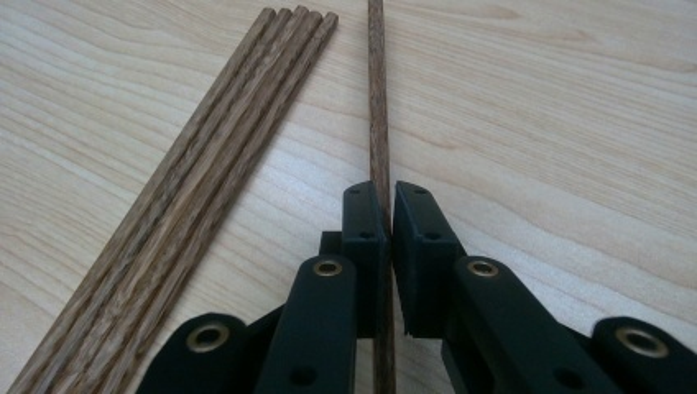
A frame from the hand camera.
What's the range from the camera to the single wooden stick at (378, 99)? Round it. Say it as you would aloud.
fourteen centimetres
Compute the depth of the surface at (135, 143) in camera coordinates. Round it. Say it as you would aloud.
fourteen centimetres
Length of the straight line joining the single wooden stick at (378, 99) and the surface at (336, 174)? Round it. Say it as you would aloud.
three centimetres
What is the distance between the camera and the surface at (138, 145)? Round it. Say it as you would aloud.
fourteen centimetres
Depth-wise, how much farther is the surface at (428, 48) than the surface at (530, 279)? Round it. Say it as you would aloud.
five centimetres
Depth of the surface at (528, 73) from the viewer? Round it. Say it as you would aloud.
sixteen centimetres
